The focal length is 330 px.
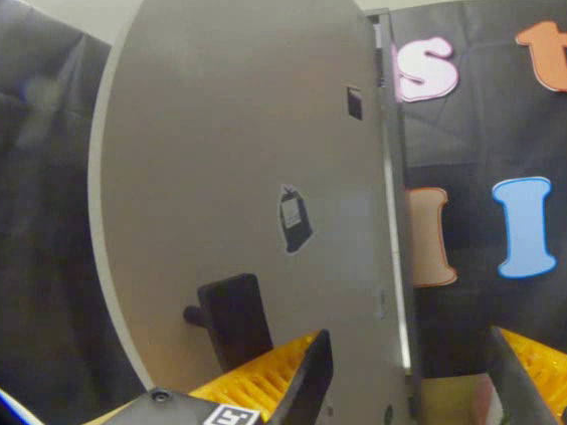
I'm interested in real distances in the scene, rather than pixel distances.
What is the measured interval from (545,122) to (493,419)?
2.751 feet

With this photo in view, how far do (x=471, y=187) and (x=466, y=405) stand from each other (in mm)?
654

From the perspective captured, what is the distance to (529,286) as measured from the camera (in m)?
0.667

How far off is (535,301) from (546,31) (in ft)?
2.963

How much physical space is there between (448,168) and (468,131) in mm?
126

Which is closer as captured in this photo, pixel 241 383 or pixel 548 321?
pixel 241 383

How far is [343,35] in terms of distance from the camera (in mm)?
325

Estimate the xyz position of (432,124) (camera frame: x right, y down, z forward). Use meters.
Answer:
(0.374, -0.269, 0.764)

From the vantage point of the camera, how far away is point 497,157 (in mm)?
682

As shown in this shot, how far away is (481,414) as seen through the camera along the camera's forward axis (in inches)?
19.75

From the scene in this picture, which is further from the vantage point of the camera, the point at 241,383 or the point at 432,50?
the point at 432,50

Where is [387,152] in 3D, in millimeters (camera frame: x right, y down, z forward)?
(138, -95, 426)

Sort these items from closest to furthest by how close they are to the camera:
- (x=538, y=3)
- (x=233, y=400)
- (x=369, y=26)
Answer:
1. (x=233, y=400)
2. (x=369, y=26)
3. (x=538, y=3)

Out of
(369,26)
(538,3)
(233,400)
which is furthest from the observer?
(538,3)

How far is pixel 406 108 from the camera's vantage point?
0.800 metres

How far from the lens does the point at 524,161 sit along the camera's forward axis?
647mm

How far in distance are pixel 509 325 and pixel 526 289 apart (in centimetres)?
13.5

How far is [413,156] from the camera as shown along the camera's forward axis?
31.44 inches

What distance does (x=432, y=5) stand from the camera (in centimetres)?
74.1

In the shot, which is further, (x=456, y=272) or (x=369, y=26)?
(x=456, y=272)

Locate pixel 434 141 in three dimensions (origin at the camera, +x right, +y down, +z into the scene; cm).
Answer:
(37.9, -21.5, 76.4)

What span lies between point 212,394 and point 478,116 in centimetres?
86.4

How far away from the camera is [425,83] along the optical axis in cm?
76.3
